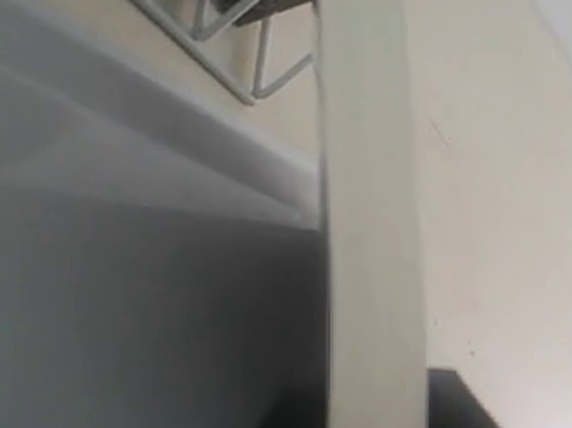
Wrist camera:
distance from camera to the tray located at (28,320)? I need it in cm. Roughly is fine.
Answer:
around 20 cm
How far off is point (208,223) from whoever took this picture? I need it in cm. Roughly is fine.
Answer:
around 26 cm
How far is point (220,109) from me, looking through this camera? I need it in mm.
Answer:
around 290 mm
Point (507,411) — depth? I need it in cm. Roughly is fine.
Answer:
around 45 cm
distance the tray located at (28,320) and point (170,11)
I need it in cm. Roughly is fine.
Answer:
around 13 cm
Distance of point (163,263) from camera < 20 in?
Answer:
yes
